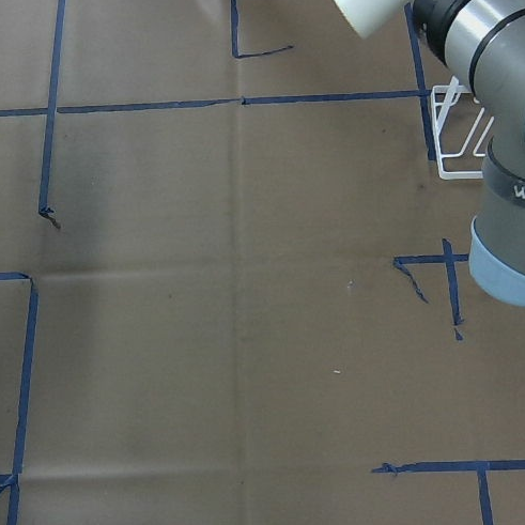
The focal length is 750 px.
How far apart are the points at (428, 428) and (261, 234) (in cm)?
29.3
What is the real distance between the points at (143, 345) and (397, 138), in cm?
41.2
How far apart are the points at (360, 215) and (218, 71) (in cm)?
28.3
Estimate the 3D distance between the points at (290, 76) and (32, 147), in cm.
35.2
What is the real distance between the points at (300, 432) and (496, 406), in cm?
21.2
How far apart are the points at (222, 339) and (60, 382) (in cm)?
18.9
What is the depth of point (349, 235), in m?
0.898
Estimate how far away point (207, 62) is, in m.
1.015
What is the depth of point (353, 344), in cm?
83.5
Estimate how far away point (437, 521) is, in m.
0.756
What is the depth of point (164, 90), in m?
0.995
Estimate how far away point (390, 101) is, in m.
0.973
